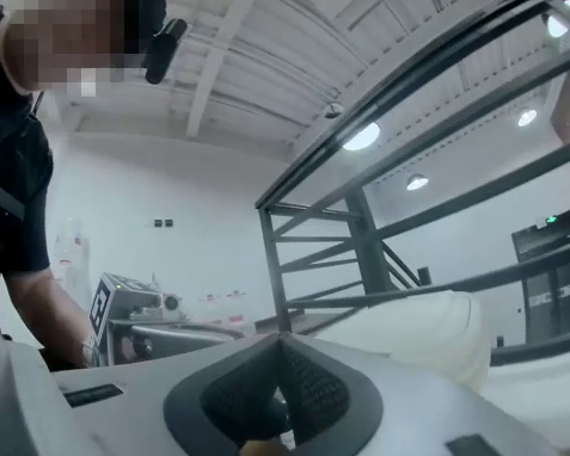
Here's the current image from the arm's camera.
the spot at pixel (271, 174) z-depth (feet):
11
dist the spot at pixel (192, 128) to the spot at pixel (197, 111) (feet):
1
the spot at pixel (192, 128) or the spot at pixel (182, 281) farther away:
spot at pixel (192, 128)
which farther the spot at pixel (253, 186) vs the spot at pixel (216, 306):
spot at pixel (253, 186)
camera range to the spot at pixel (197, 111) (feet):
7
